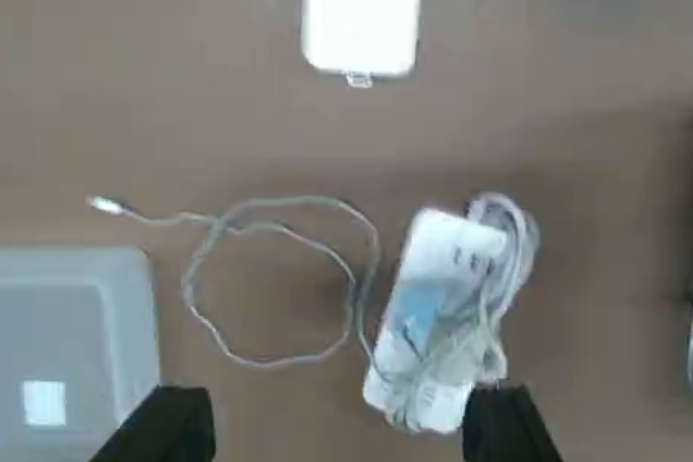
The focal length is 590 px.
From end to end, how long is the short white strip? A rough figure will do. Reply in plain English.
The overall length of the short white strip works out to 214 mm.
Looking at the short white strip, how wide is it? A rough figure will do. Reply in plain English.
For the short white strip, the width is 90 mm.
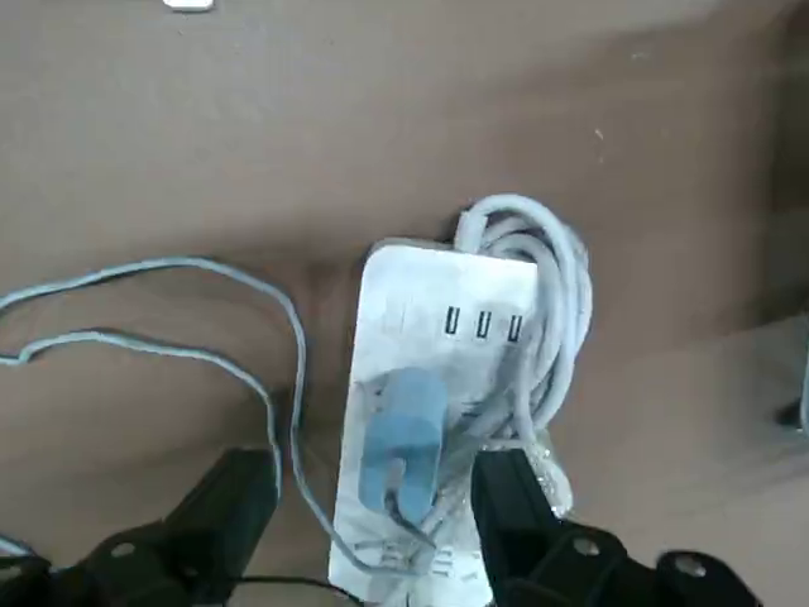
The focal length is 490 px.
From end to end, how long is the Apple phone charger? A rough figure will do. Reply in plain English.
The overall length of the Apple phone charger works out to 57 mm.
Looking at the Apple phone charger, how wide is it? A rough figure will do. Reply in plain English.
For the Apple phone charger, the width is 28 mm.
